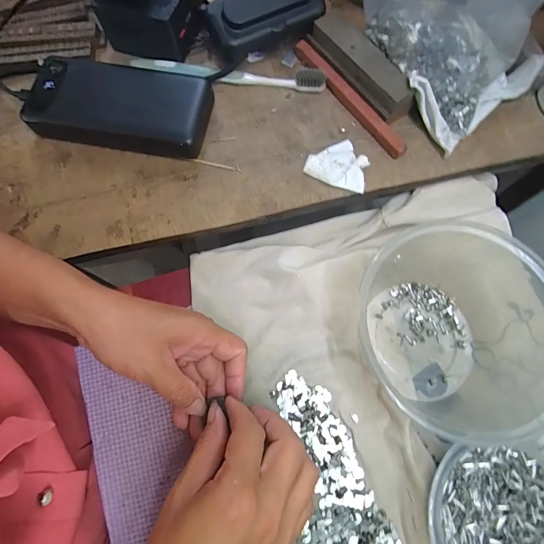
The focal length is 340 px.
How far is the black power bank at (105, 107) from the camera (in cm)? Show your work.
Endpoints: (28, 90), (209, 122)
Real span ≈ 16.1 cm
Apparent span = √((209 − 28)² + (122 − 90)²) = 184 px
Depth = focal length × real span / apparent span = 340 × 16.1 / 184 = 29.8 cm
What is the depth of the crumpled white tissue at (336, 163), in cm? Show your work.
Endpoints: (303, 165), (364, 183)
Real span ≈ 5.6 cm
Apparent span = √((364 − 303)² + (183 − 165)²) = 64 px
Depth = focal length × real span / apparent span = 340 × 5.6 / 64 = 29.7 cm
